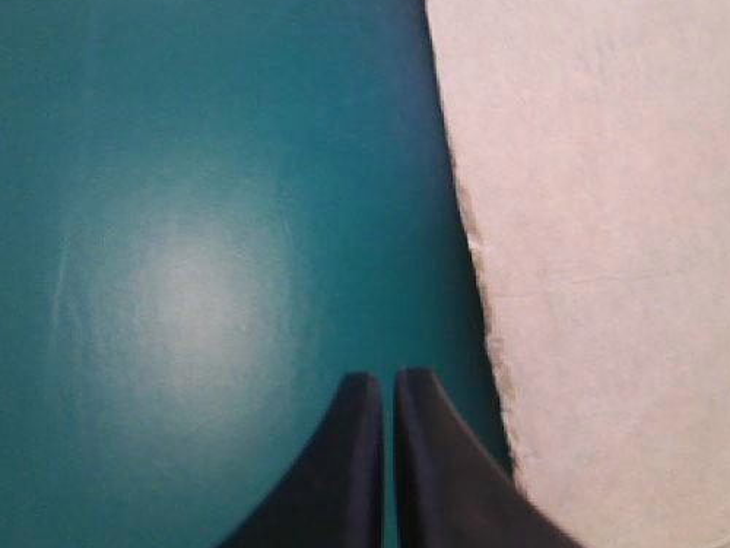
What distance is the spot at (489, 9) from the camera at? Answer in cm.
21.2 cm.
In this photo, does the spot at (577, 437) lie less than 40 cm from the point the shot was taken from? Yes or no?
Yes.
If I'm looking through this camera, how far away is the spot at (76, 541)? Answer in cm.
25.1 cm.
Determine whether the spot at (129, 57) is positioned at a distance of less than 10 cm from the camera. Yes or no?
No.
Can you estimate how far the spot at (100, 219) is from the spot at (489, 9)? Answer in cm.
14.2 cm.
